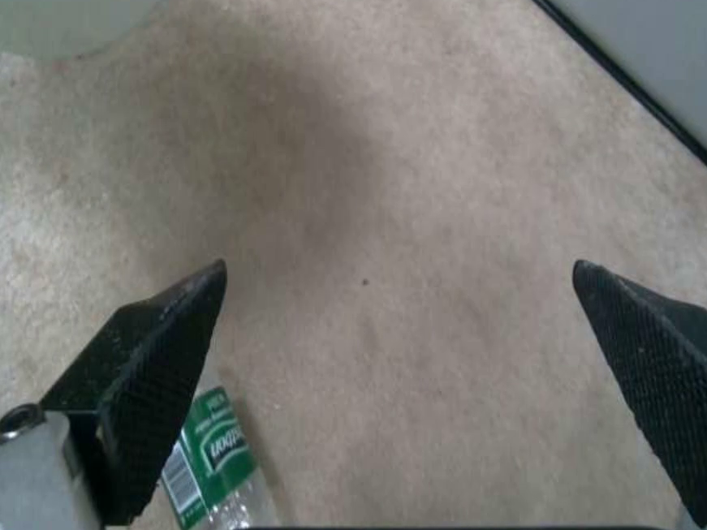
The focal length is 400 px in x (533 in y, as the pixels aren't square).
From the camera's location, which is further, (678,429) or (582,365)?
(582,365)

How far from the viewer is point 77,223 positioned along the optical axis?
37.4cm

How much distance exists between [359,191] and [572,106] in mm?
379

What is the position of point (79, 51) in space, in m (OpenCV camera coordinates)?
(-0.303, -0.178, 0.440)

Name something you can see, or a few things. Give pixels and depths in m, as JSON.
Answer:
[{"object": "green label", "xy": [217, 463], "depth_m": 0.304}]

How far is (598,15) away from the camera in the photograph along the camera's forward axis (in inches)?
23.57

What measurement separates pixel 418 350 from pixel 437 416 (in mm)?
53

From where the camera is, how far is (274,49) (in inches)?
19.82

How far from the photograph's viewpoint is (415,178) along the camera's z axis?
481 mm

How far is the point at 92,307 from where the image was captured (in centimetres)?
35.2

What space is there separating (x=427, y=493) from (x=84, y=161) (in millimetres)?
413

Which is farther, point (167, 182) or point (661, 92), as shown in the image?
point (661, 92)

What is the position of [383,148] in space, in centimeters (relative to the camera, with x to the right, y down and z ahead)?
(3.7, -10.7, 48.6)

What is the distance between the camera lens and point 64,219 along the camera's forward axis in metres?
0.373

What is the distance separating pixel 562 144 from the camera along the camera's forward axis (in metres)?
0.561

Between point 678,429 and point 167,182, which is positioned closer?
point 678,429

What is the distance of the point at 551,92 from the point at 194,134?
0.516 m

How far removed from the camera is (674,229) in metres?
0.551
